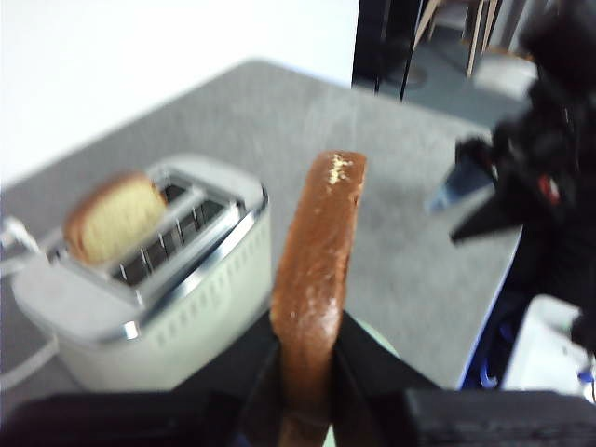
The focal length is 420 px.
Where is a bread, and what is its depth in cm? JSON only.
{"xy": [317, 270], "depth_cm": 9.6}
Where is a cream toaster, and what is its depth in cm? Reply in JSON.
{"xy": [176, 307], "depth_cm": 37.4}
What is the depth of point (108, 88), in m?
0.84
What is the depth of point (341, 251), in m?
0.10
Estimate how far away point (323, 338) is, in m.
0.09
